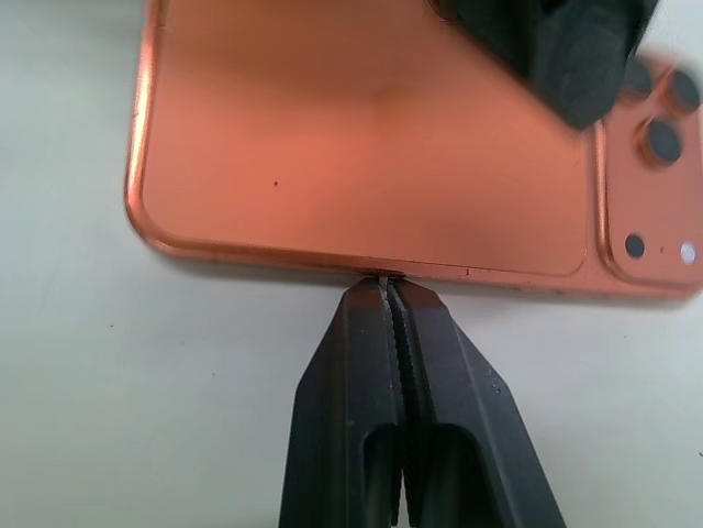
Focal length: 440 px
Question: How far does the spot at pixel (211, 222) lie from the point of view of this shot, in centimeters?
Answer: approx. 8.8cm

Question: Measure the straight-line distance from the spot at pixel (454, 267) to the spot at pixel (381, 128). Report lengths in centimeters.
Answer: approx. 3.6cm

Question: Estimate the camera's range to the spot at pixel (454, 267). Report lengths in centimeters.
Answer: approx. 9.8cm

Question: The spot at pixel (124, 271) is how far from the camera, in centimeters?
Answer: approx. 9.0cm

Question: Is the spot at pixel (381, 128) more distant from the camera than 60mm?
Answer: yes

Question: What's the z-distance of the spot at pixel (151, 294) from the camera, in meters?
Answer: approx. 0.090m

